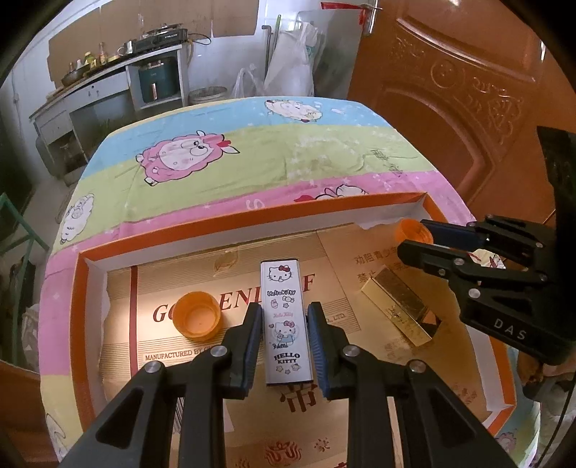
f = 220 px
Operator: Give me the range from the camera to the point at (412, 103). Use a full sentence.
Robot: The point at (412, 103) lies at roughly 47.4 cm from the camera.
Operator: The point at (227, 370) — depth? Use a full sentence.
Robot: Relative to the camera, the point at (227, 370) sits at a depth of 7.3 cm.
Operator: Give me the depth of the point at (196, 106). Use a full sentence.
Robot: Seen from the camera, the point at (196, 106) lies at a depth of 31.4 cm.
Operator: depth check: the point at (212, 91) beyond the point at (348, 338)? (yes/no)
Robot: yes
Operator: Judging from the image, how far is the point at (196, 106) from the point at (180, 352)? Use a full sentence.
Robot: The direct distance between the point at (196, 106) and the point at (180, 352) works out to 39.5 cm.
Operator: Is the point at (310, 426) nearer than 23 cm to the camera or not? (yes/no)
Robot: yes
Operator: Give me the depth of the point at (180, 352). Use a full sentence.
Robot: The z-distance from the camera to the point at (180, 352) is 11.5 cm.
